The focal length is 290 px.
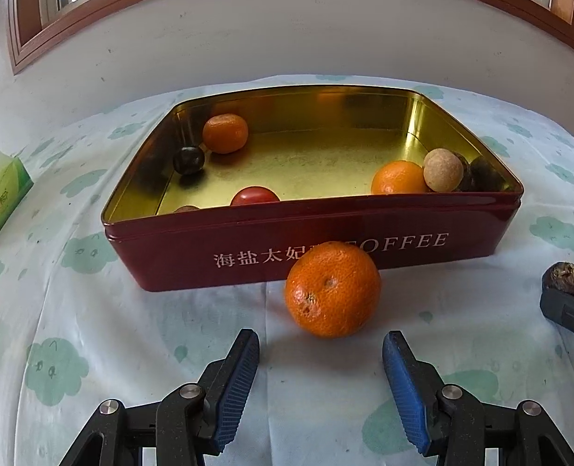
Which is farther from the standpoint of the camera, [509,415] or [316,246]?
[316,246]

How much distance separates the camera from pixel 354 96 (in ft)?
0.818

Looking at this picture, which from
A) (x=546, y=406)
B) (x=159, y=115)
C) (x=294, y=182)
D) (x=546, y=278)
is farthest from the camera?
(x=159, y=115)

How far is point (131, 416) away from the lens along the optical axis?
6.6cm

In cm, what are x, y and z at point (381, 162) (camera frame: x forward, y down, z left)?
(23.2, -6.2, -8.0)

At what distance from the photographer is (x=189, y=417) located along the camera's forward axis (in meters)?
0.065

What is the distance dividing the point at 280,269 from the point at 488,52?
2.284ft

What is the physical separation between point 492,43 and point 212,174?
674 millimetres

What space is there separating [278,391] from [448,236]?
4.56 inches

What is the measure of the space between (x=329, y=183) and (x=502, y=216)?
125 mm

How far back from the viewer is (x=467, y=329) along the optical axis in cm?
11.9

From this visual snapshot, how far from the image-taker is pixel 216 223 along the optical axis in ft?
0.397

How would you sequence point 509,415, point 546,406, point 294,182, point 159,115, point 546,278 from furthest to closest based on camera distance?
point 159,115 → point 294,182 → point 546,278 → point 546,406 → point 509,415

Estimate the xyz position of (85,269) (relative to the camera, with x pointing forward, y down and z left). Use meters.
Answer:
(0.167, 0.021, 0.145)

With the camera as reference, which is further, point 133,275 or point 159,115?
point 159,115

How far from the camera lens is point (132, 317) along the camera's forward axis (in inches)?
5.49

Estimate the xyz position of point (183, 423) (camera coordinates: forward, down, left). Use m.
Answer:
(0.060, 0.049, 0.029)

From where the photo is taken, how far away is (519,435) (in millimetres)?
42

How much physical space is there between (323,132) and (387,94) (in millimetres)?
75

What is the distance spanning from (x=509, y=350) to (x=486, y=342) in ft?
0.051

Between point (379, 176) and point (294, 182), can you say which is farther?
point (294, 182)

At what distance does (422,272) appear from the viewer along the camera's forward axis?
5.82 inches

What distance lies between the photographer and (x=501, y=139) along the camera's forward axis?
285 mm
